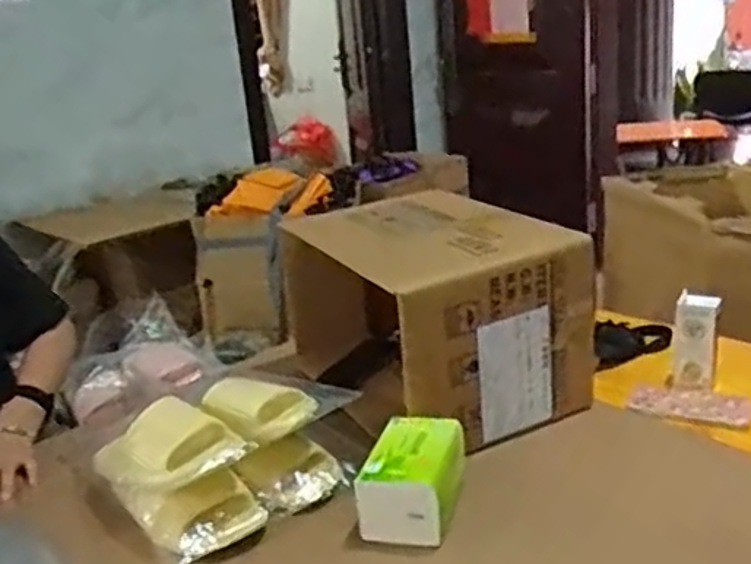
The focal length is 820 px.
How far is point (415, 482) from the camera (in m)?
0.882
